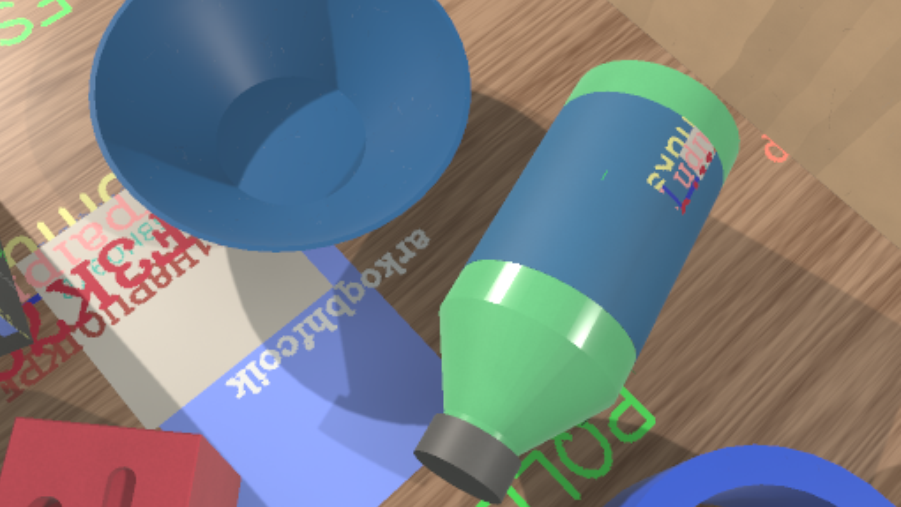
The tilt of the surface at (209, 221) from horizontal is 51 degrees.
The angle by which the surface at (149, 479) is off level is 0 degrees.
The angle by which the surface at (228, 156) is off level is 1 degree.
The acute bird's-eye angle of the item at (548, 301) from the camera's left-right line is 61 degrees.
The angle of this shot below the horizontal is 66 degrees.
